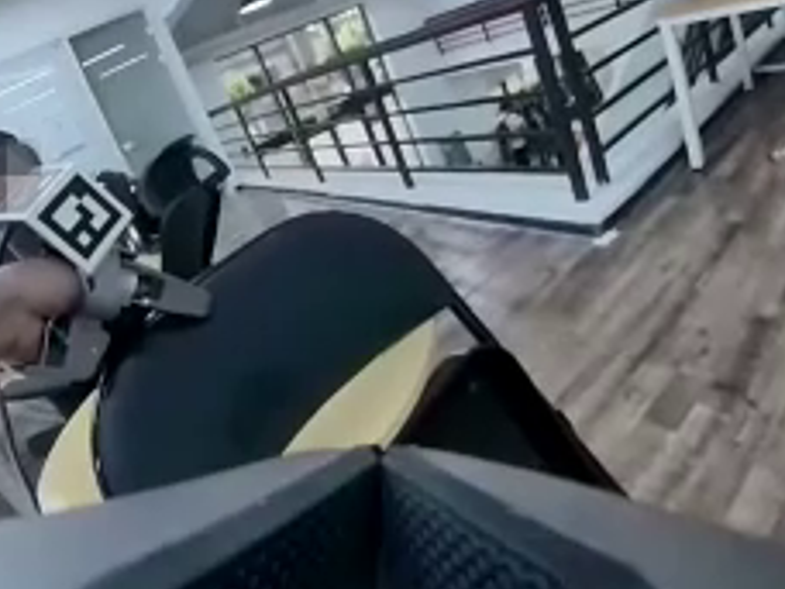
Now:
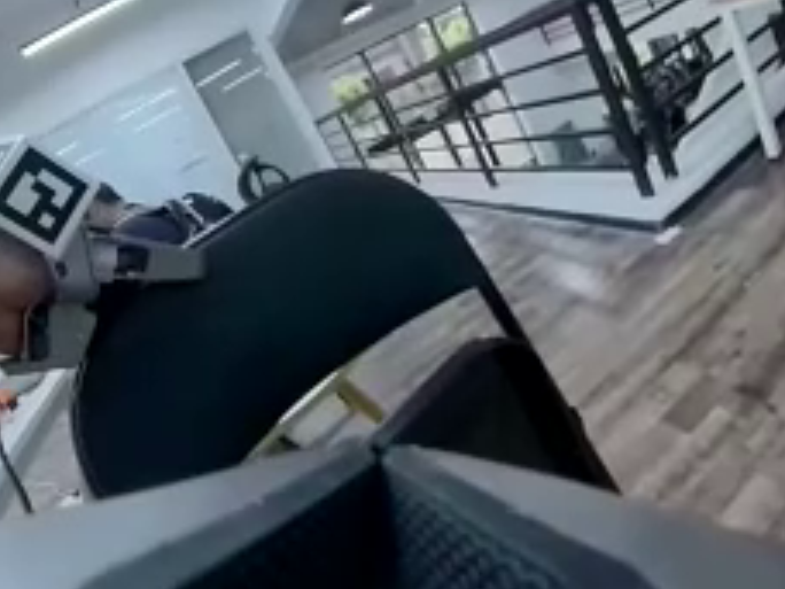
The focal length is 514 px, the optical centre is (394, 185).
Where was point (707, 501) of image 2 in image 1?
[710, 496]
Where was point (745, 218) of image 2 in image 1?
[681, 224]
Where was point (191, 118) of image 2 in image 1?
[72, 101]
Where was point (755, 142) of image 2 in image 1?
[680, 153]
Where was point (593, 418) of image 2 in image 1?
[576, 418]
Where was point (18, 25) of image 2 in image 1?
out of view
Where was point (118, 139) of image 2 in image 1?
out of view
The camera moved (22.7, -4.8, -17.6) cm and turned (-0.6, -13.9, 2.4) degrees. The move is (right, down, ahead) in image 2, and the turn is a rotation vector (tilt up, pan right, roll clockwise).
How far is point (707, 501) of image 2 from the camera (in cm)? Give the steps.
In image 1: (710, 496)
Lens distortion: too large to triangulate
Depth ≈ 86.9 cm
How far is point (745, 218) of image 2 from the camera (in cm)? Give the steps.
In image 1: (681, 224)
Lens distortion: too large to triangulate
Depth ≈ 170.7 cm
